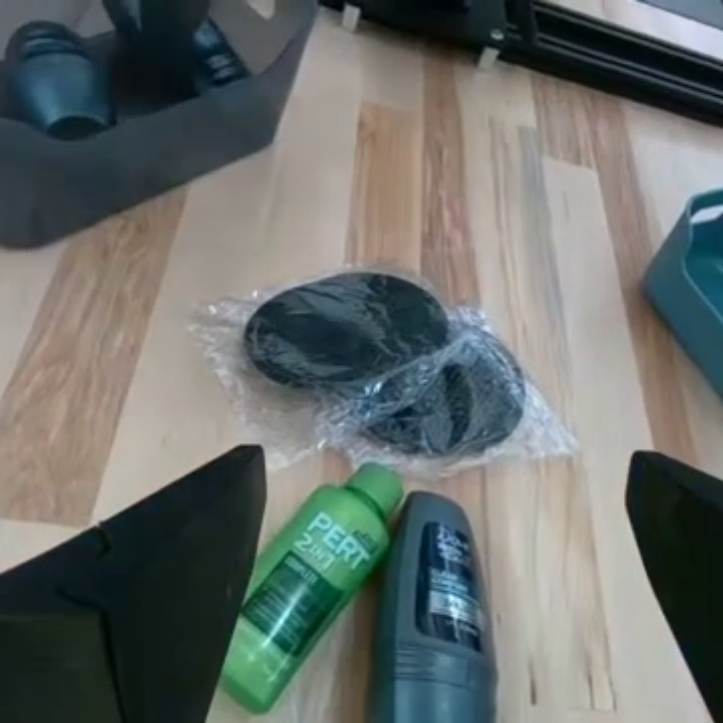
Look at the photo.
Determine whether the gripper fingers lie to the left or right of the green mini bottle in image coordinates. Right.
Which vertical direction in the image leads the gripper away from the green mini bottle? Up.
